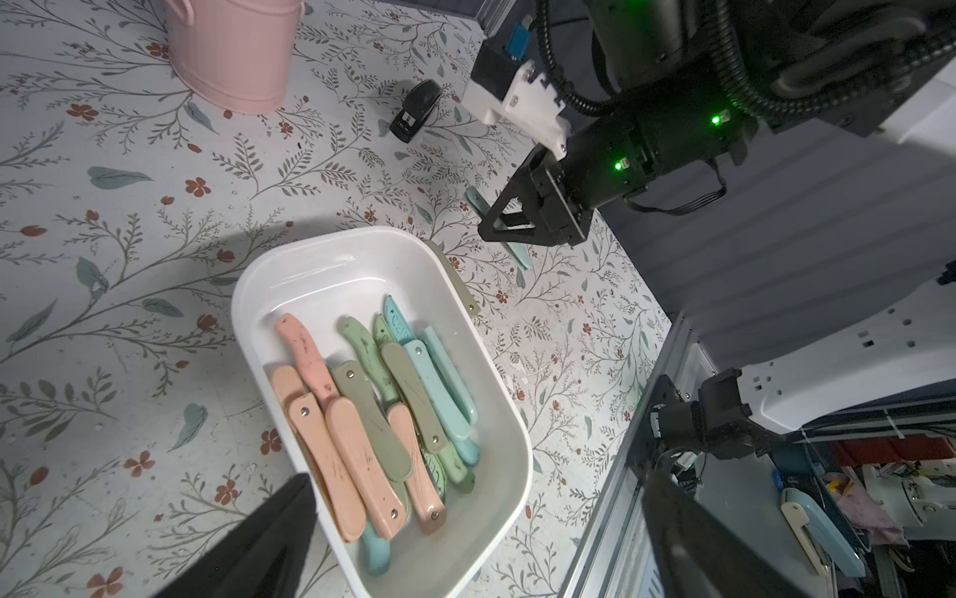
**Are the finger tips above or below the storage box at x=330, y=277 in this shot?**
In the shot, the finger tips are below the storage box at x=330, y=277.

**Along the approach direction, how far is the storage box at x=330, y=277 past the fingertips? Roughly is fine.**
21 centimeters from the fingertips.

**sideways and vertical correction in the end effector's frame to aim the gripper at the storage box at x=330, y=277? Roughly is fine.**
Move the gripper 13 centimeters left and 3 centimeters down.

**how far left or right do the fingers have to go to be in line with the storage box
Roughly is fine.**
It's 13 centimeters left.

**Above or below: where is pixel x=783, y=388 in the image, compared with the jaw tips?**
In the image, pixel x=783, y=388 is above the jaw tips.

